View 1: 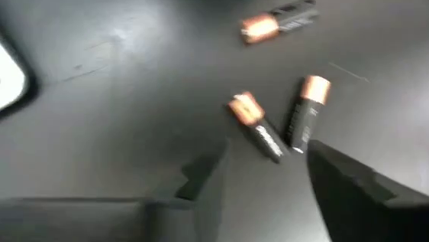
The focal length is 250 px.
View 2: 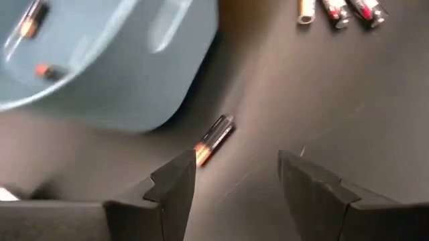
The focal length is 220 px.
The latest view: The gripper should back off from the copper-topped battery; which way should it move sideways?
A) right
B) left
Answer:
A
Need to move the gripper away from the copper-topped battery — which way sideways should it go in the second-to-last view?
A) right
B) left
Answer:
B
